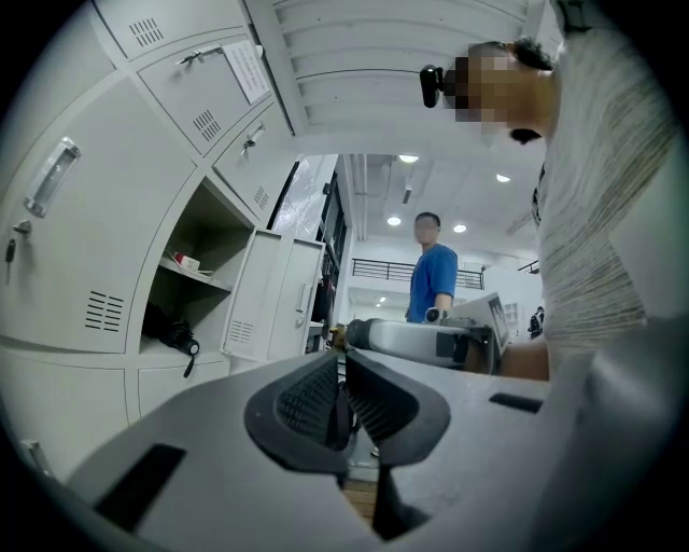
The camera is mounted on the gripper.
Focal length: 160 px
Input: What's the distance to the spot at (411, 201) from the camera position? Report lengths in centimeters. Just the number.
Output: 441
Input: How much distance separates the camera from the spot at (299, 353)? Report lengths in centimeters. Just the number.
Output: 47
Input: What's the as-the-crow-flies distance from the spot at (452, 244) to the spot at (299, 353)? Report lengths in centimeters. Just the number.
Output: 700
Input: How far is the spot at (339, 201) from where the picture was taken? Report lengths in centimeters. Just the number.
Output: 459
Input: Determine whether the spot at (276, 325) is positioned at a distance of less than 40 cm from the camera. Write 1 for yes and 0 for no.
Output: 0
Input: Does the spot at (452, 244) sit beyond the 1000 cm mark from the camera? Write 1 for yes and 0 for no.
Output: 0
